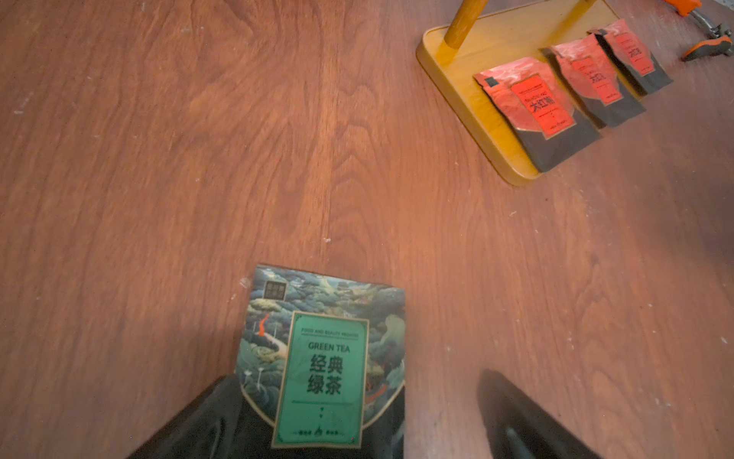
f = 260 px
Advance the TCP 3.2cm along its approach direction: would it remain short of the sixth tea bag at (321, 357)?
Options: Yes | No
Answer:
No
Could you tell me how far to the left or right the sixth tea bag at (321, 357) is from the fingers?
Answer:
Left: 1.9cm
